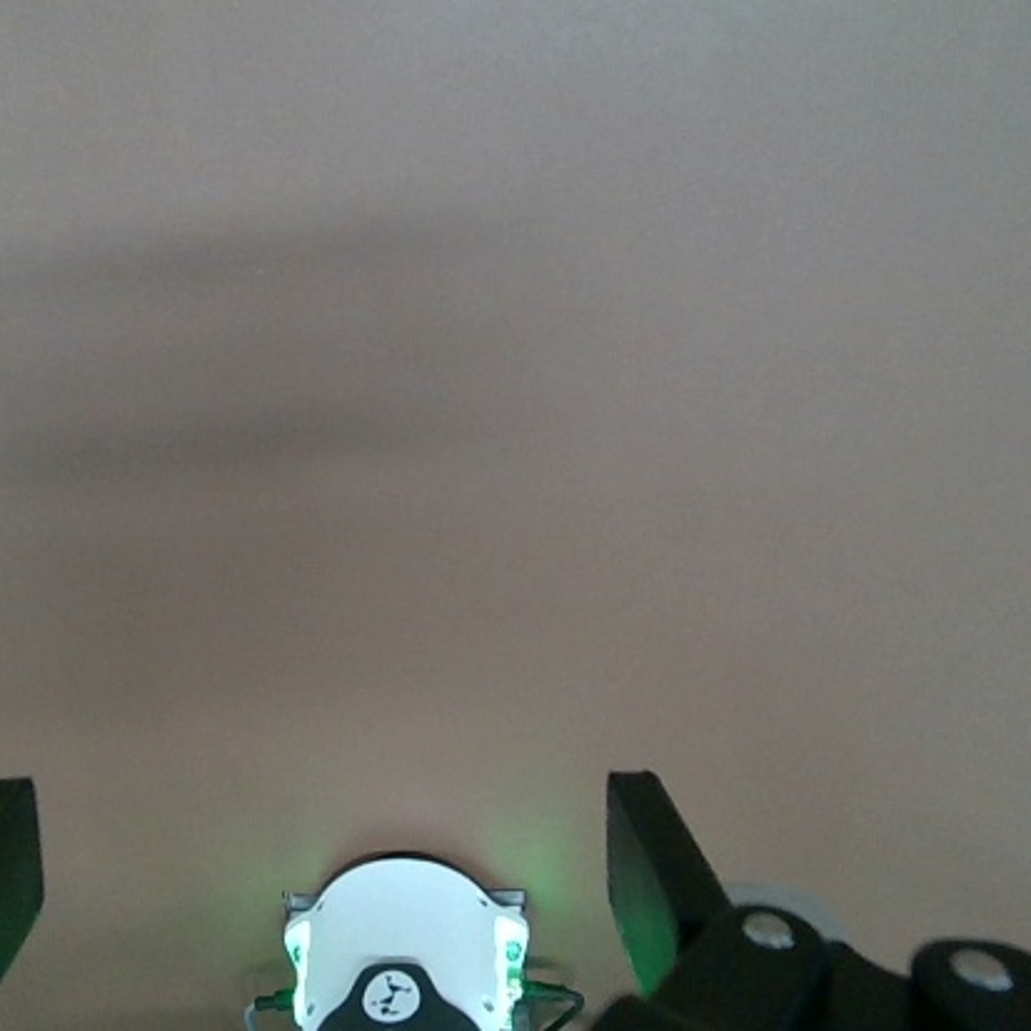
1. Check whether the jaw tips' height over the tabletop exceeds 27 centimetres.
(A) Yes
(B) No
(A)
